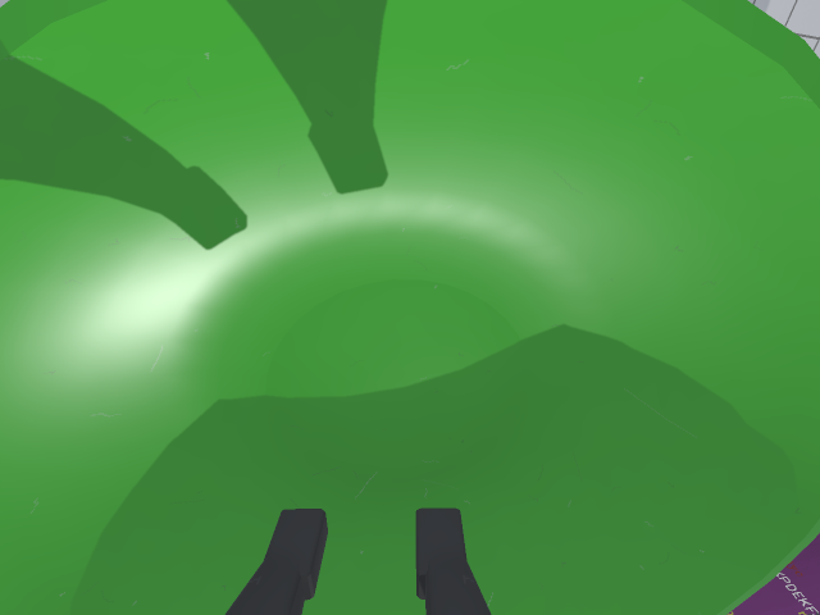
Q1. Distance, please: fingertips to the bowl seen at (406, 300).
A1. 0.053 metres.

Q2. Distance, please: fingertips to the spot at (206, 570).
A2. 0.071 metres.

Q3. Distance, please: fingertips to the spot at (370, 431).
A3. 0.038 metres.

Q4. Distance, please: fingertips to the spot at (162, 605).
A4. 0.077 metres.

